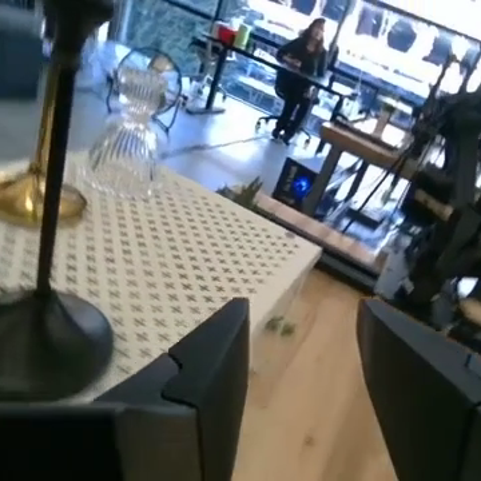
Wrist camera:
Along the approach direction, how far is the gold holder @ 11,193 past the fingertips? Give it in centimetres.
Answer: Around 17.9 centimetres.
How far do the fingertips need to slide left or right to match up with the gold holder @ 11,193? Give it in centimetres.
Answer: Left by 17.9 centimetres.
